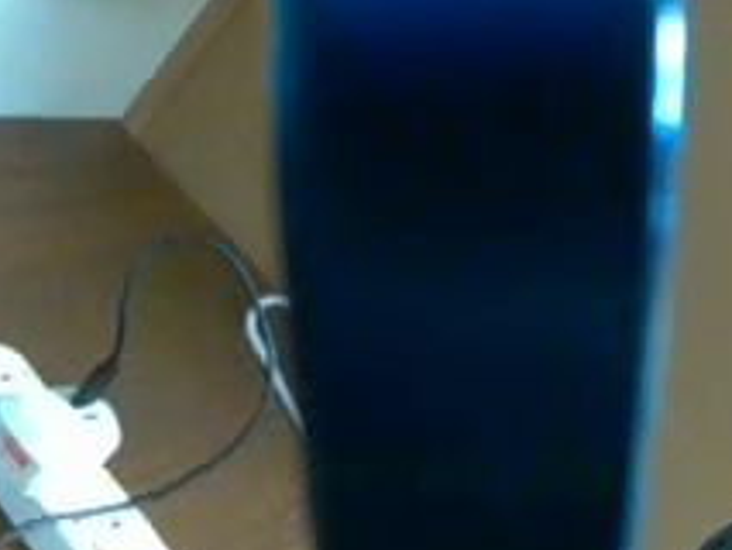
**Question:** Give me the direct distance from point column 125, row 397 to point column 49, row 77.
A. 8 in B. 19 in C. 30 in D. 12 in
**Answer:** D

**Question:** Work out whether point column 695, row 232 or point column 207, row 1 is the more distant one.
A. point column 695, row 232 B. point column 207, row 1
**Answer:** B

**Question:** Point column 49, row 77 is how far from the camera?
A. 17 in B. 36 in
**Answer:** B

